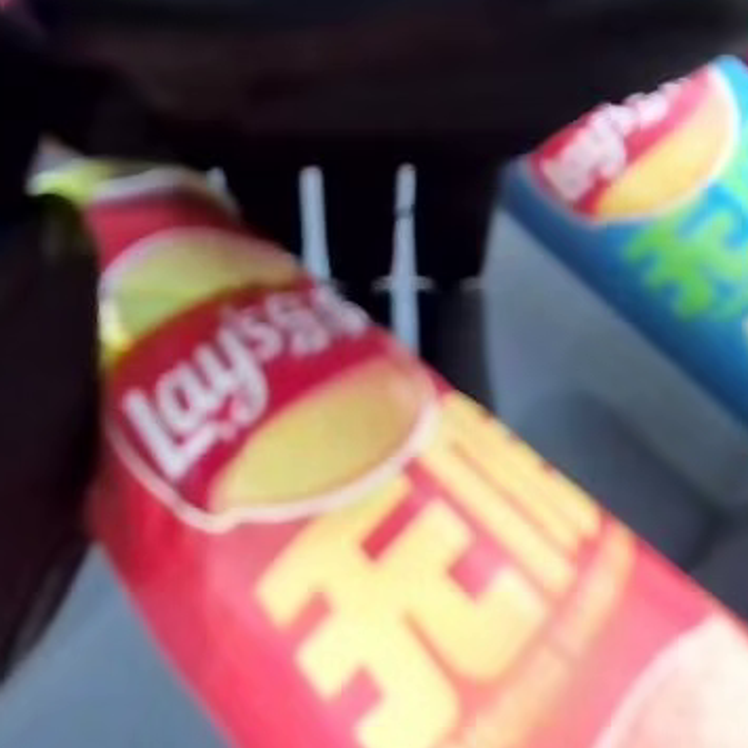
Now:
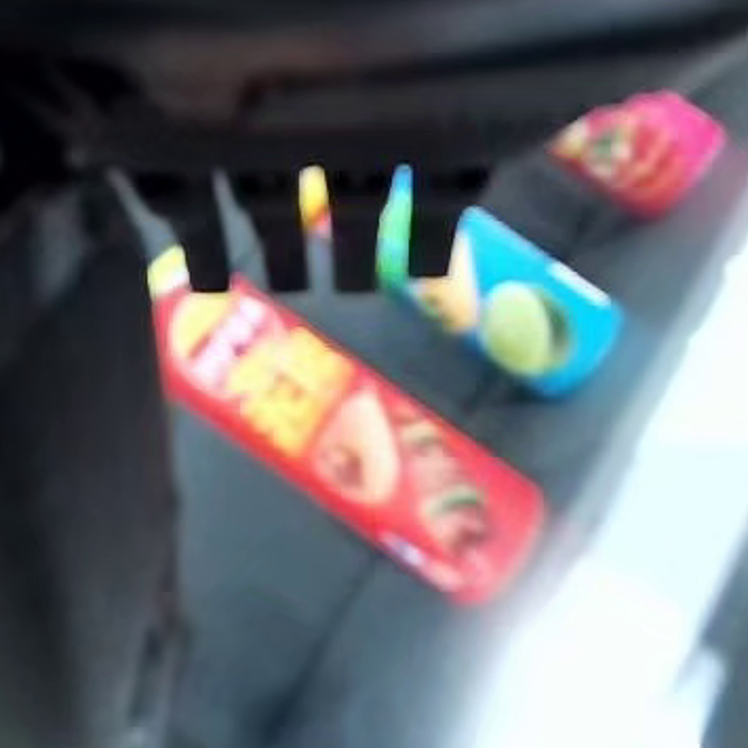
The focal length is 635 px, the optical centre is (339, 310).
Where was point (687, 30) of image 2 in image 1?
on the gripper
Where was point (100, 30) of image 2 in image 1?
on the gripper
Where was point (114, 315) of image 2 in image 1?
on the gripper
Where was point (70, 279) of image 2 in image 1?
on the gripper
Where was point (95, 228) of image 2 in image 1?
on the gripper
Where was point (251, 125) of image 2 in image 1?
on the gripper
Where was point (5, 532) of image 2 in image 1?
on the gripper
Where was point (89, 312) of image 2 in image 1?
on the gripper
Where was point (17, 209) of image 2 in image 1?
on the gripper
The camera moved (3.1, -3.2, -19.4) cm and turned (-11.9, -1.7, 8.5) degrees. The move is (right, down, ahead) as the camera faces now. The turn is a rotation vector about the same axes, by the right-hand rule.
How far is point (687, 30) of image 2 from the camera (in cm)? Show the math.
Match in image 1: it moves with the camera, so can't triangulate
Depth ≈ 5.1 cm
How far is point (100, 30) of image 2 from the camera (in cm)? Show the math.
Match in image 1: it moves with the camera, so can't triangulate
Depth ≈ 4.9 cm
